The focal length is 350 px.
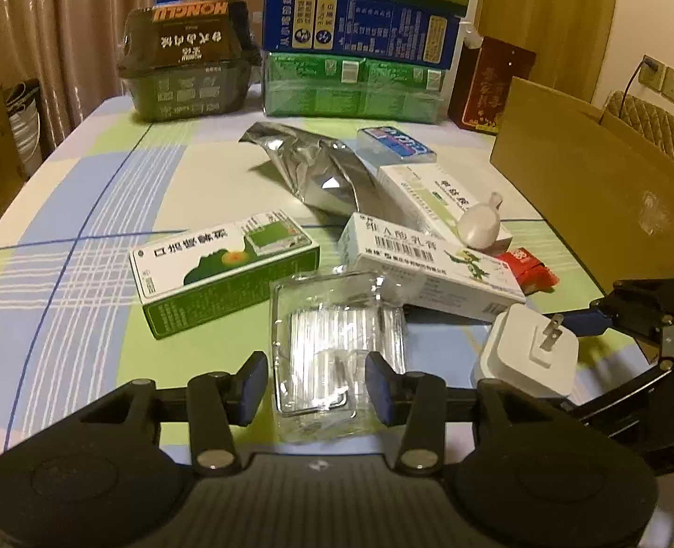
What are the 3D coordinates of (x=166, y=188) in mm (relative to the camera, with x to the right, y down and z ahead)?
(-162, -82, 299)

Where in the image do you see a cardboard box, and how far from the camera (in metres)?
[606,188], 0.246 metres

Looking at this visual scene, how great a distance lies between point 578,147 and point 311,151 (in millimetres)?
265

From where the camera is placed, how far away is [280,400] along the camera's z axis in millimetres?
142

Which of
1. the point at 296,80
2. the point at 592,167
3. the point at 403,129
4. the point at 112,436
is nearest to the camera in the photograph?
the point at 112,436

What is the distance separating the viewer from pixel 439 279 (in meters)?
0.191

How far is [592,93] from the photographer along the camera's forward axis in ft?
2.402

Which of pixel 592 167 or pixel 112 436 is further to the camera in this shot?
pixel 592 167

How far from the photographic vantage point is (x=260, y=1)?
1.036 m

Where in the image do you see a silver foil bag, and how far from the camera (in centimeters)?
[321,174], 25.0 centimeters

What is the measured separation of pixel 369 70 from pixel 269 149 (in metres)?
0.240

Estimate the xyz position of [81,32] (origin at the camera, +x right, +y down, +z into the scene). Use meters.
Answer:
(-0.985, -0.961, 0.831)

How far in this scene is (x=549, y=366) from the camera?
0.536ft

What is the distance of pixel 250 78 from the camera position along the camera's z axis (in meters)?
0.429

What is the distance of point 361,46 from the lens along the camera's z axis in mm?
404

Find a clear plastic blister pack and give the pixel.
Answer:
(335,352)

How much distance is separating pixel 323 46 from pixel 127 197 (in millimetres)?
316

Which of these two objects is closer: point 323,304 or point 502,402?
point 502,402

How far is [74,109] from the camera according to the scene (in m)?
1.032

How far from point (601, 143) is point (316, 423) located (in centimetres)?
33.3

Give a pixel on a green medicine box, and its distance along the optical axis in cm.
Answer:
(227, 267), 19.4 cm

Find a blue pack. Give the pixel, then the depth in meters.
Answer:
[395,144], 0.351 meters
